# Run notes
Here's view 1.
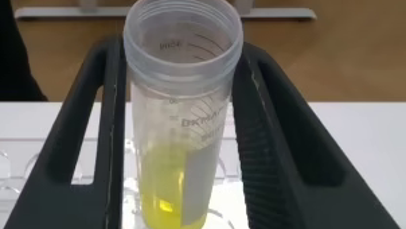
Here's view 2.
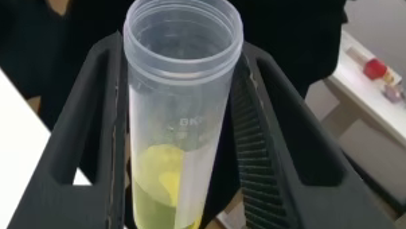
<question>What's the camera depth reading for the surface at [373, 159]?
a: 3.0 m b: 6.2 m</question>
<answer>a: 3.0 m</answer>
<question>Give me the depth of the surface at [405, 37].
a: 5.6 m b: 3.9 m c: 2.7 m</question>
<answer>c: 2.7 m</answer>
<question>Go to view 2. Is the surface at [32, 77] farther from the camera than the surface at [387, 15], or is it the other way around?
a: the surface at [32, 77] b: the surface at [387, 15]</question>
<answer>b: the surface at [387, 15]</answer>
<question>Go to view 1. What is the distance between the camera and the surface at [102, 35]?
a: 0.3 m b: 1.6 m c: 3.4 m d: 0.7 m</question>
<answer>b: 1.6 m</answer>
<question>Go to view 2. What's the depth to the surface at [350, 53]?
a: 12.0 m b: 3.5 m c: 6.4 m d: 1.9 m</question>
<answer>d: 1.9 m</answer>
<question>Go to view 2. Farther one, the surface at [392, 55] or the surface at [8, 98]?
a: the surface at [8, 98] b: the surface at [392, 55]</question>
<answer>b: the surface at [392, 55]</answer>
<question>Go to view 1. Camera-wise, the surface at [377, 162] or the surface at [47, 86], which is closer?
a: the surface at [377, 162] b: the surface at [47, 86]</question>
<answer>a: the surface at [377, 162]</answer>
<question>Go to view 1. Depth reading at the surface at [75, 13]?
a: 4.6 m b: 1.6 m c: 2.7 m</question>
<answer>b: 1.6 m</answer>
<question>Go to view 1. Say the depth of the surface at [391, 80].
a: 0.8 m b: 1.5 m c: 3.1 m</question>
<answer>b: 1.5 m</answer>
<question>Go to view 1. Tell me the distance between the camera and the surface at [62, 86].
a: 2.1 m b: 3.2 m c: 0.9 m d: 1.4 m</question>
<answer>d: 1.4 m</answer>
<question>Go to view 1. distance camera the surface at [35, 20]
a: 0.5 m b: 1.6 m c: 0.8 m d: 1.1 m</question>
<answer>b: 1.6 m</answer>
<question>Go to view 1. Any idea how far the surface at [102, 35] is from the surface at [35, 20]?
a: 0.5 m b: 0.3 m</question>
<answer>b: 0.3 m</answer>
